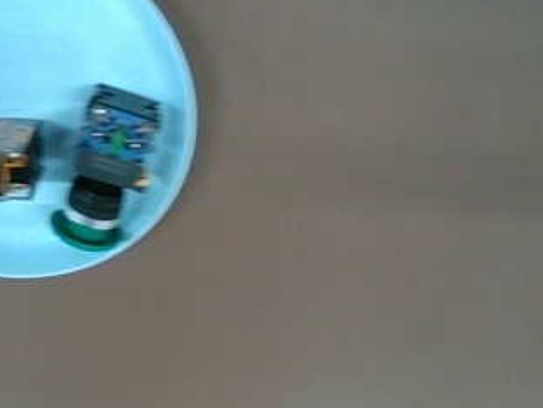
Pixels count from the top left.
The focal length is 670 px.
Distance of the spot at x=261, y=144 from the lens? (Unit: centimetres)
Approx. 35.7 cm
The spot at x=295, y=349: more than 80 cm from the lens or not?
No
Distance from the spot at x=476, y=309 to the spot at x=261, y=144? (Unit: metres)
Approx. 0.178 m
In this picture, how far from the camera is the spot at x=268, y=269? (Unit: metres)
Approx. 0.396 m
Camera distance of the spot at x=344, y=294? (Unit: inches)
Approx. 16.2 in
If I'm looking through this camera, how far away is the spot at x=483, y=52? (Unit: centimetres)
Approx. 34.7 cm
